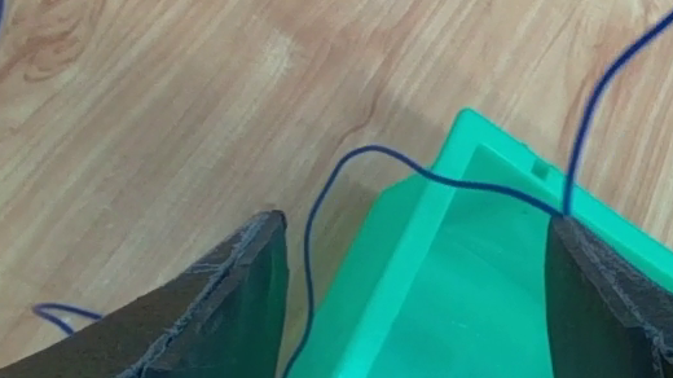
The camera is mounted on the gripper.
[request] what depth is the spot at pixel <484, 176> at
Answer in cm. A rough figure will do. Format: JSON
[reply] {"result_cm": 29}
[request] What is the distance between the camera and the spot at pixel <181, 145>? Answer in cm. A rough figure will do. Format: JSON
[reply] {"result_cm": 33}
[request] Which sits in front relative to the camera, the spot at pixel <497, 74> or the spot at pixel <265, 162>? Format: JSON
[reply] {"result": "spot at pixel <265, 162>"}
[request] Pick the farther one: the spot at pixel <124, 92> or the spot at pixel <625, 352>. Format: JSON
[reply] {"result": "spot at pixel <124, 92>"}
[request] is the camera less than 10 centimetres away from the spot at pixel <124, 56>
Format: JSON
[reply] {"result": false}
